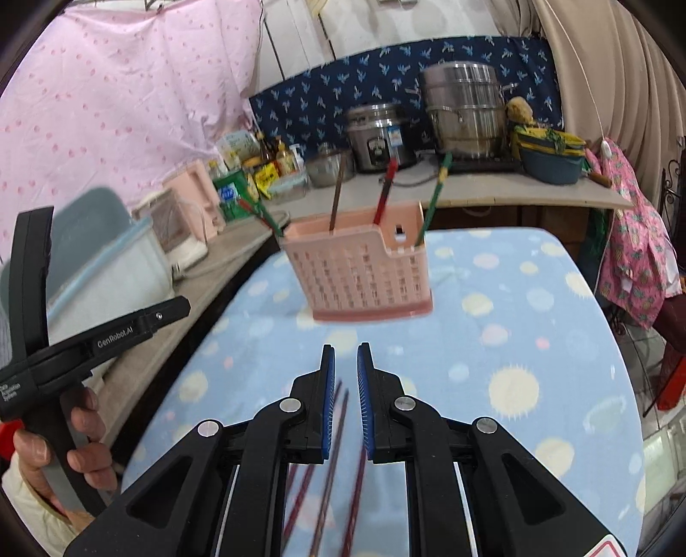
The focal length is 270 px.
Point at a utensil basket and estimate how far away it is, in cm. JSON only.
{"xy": [360, 271], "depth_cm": 34.1}
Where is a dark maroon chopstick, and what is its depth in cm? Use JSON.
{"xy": [358, 488], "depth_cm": 20.5}
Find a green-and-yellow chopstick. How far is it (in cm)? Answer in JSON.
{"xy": [441, 171], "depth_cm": 29.7}
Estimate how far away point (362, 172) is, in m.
0.953
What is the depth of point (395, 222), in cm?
35.5
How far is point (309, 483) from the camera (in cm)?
21.9
